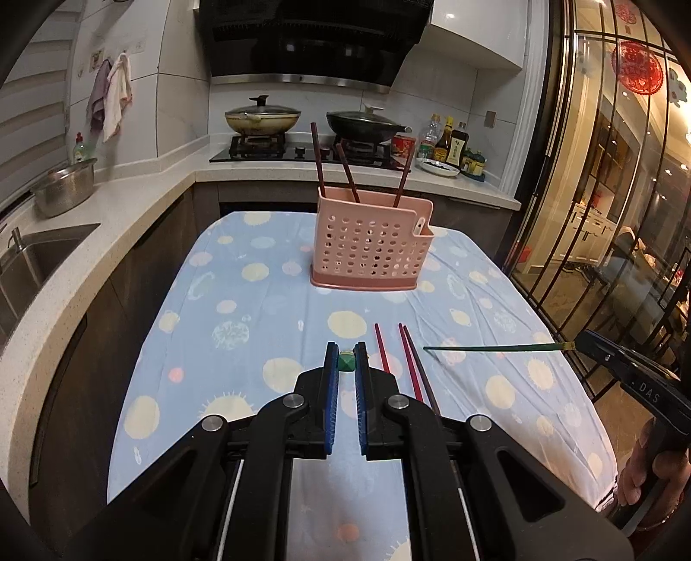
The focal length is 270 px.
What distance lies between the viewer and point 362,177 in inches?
32.79

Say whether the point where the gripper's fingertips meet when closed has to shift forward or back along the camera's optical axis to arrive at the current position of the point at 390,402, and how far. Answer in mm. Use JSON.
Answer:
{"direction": "back", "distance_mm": 59}

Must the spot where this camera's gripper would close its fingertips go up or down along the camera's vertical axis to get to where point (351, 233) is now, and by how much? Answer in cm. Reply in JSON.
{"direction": "up", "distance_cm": 10.0}

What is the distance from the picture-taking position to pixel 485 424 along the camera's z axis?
0.186 ft

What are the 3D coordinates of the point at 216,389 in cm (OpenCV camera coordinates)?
(-14.3, 12.0, 25.1)

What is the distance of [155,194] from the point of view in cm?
52.3

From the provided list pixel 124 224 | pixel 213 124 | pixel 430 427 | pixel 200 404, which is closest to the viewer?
pixel 430 427

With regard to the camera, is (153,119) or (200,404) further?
(153,119)

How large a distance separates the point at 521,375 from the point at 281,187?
0.821 meters

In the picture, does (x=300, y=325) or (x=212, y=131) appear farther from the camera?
(x=212, y=131)

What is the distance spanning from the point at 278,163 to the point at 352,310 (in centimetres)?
64.6

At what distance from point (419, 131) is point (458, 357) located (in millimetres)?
1359

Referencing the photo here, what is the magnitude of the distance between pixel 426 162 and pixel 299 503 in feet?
3.984

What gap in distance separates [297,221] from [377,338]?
1.111 feet

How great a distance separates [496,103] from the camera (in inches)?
39.26

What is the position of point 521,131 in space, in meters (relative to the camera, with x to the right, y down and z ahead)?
(0.799, -0.676, 0.871)

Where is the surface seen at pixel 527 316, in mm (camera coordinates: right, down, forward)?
(362, 72, 440)

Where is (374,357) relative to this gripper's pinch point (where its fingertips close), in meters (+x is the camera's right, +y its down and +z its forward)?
(0.036, 0.064, 0.195)

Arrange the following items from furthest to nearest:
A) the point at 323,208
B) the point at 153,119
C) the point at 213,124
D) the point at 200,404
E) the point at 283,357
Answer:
the point at 213,124
the point at 153,119
the point at 323,208
the point at 283,357
the point at 200,404

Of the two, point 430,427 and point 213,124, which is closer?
point 430,427

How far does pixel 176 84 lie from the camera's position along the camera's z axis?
613mm

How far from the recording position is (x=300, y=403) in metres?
0.072

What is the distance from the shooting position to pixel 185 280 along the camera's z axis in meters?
0.379

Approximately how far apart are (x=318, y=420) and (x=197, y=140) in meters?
1.298

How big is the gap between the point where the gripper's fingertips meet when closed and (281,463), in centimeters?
8.4

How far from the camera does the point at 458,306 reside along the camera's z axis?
43.4cm

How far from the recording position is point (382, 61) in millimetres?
906
